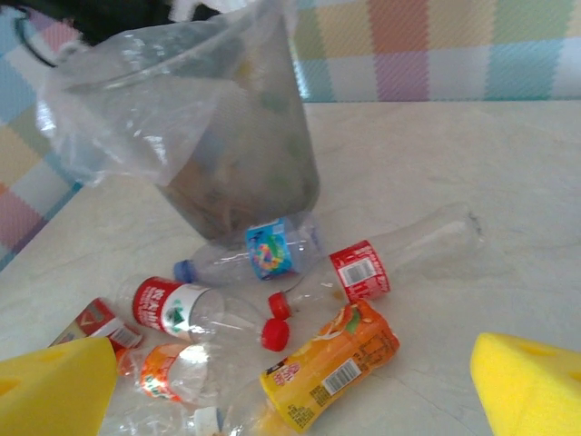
**Question:** To avoid the red cap located at (275, 331), does the gripper go right or left?
**Answer:** Right.

**Question:** With respect to the picture, does the red cap located at (275, 331) head down or up to reach the blue label located at (267, 245)?
**Answer:** Up.

**Question:** In the camera image, which side of the gripper is the blue label located at (267, 245) on: left or right?
**Answer:** Left.

**Question:** In the direction the gripper is pointing, would moving 0.7 meters leave the fingertips short of the blue label located at (267, 245)?
**Answer:** No.

